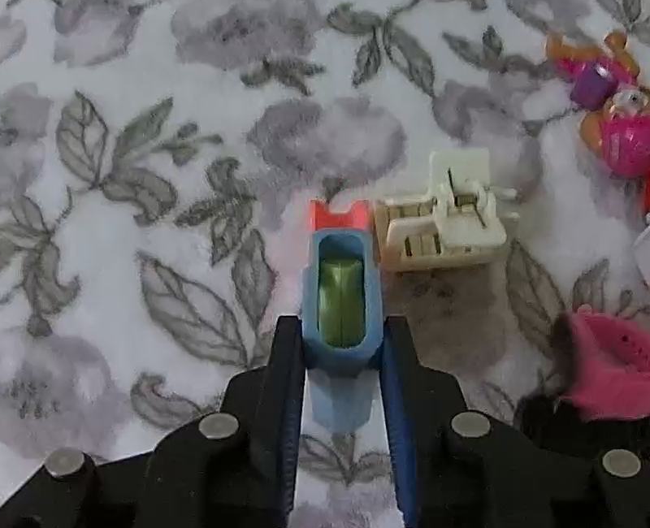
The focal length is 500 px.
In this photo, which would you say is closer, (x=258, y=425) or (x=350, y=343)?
(x=258, y=425)

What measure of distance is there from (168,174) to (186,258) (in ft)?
0.12

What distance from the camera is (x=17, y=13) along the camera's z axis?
0.20 m

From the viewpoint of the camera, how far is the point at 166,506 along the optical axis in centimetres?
6.4

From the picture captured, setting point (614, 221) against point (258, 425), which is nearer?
point (258, 425)

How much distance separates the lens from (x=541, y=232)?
19.3 centimetres

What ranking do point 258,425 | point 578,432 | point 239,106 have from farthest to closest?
point 239,106 > point 578,432 > point 258,425

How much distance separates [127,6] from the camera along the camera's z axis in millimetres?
203

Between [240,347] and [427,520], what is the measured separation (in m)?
0.12

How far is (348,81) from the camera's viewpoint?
20.1 cm

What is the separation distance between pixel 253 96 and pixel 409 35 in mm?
78

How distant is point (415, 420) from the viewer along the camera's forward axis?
0.08 m

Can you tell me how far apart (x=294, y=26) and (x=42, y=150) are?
0.12 meters

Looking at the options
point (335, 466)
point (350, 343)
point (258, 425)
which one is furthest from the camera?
point (335, 466)

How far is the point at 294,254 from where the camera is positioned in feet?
0.61

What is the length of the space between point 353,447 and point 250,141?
123 millimetres

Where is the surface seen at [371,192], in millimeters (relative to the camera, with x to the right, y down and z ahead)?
(18, -27, 191)

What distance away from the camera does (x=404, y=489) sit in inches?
2.97

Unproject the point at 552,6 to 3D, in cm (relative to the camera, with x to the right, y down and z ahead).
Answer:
(12.1, -13.2, 21.7)

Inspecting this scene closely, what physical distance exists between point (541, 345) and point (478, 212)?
0.06 m

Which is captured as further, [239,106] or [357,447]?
[239,106]

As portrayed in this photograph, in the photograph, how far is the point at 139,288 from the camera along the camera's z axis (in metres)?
0.18

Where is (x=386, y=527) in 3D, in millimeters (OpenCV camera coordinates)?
(22, 99, 167)
